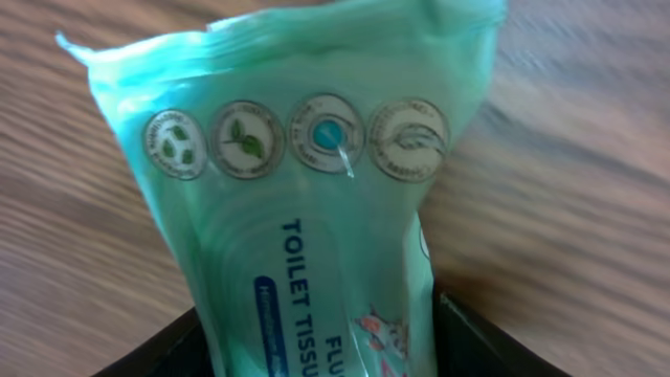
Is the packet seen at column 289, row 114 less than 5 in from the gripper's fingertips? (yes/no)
yes

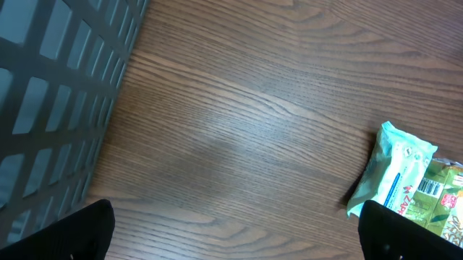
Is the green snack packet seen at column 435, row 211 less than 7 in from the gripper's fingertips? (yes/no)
no

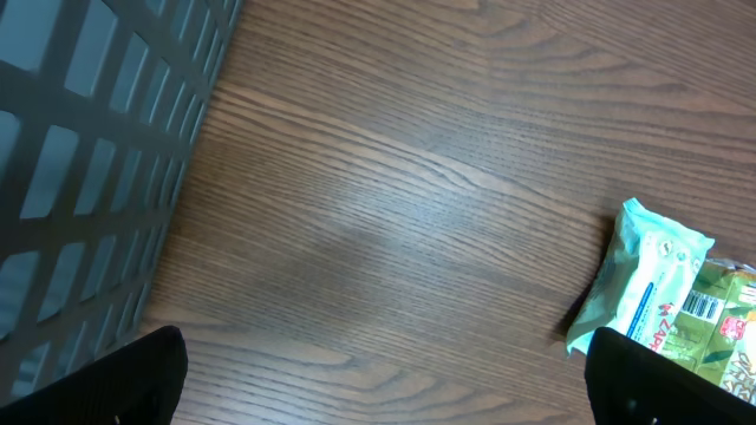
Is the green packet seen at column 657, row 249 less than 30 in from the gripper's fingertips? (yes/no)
yes

